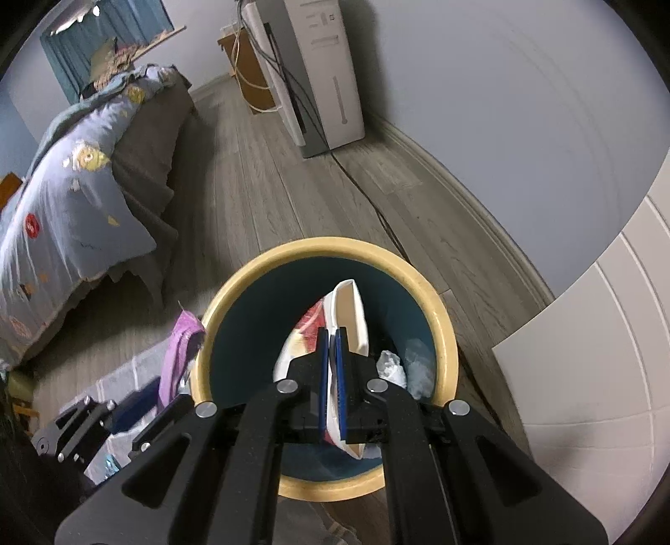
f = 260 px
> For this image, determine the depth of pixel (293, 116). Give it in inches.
Roughly 26.8 in
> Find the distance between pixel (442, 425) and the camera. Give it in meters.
Roughly 0.063 m
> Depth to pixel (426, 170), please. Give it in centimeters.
Roughly 62.3 cm
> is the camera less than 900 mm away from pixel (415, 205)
Yes
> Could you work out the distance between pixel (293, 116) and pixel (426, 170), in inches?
Roughly 16.9 in
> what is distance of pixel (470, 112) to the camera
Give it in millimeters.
Roughly 367 mm
